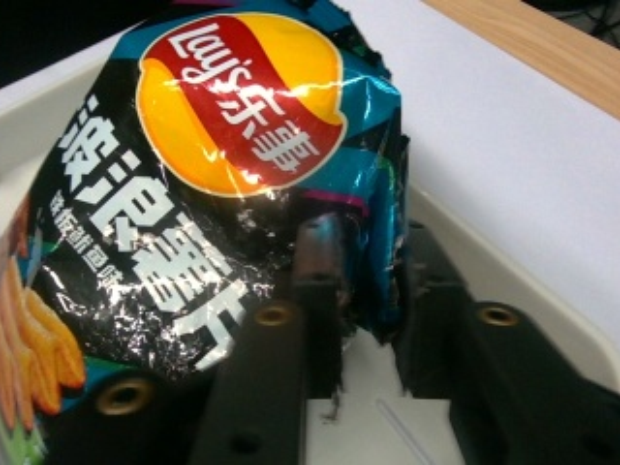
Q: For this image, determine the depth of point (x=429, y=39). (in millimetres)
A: about 292 mm
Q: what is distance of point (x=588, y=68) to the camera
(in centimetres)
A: about 28.6 cm
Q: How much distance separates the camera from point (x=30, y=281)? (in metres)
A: about 0.108 m
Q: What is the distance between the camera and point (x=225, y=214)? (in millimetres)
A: about 100 mm
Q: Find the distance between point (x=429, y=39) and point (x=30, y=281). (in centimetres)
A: about 28.2 cm
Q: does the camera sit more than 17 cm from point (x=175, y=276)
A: no
